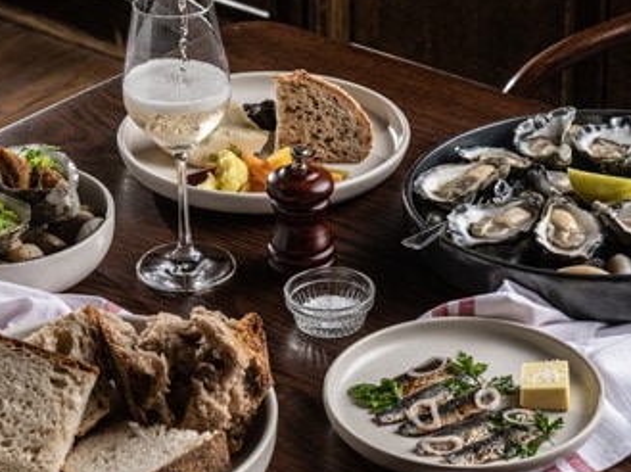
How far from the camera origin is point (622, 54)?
293 centimetres

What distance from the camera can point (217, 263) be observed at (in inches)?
61.5

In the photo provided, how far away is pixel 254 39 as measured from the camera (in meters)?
2.05

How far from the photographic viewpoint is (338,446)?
4.32 ft

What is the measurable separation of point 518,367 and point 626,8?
63.5 inches

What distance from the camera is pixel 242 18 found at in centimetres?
359

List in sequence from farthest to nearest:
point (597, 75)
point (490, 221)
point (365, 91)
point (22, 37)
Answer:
point (22, 37) → point (597, 75) → point (365, 91) → point (490, 221)

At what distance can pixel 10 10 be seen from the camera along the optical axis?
4.32 m

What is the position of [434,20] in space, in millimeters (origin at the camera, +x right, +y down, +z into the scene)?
(216, -391, 3195)

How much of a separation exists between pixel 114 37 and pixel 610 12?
5.00 ft

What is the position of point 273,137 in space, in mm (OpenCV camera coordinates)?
(-43, -101, 1796)

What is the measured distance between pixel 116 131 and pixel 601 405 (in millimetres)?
702

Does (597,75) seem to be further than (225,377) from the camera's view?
Yes

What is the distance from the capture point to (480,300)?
1.45 metres

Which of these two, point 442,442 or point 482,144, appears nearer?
point 442,442

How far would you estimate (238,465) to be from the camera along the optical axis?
124 cm

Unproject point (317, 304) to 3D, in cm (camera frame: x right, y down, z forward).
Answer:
(0, 6, 149)

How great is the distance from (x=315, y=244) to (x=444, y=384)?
23cm

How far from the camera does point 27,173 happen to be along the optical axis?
159 cm

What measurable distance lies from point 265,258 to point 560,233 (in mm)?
262

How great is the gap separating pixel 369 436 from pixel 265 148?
1.77ft

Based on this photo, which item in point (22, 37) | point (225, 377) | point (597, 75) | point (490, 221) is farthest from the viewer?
point (22, 37)

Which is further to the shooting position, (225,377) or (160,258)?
(160,258)
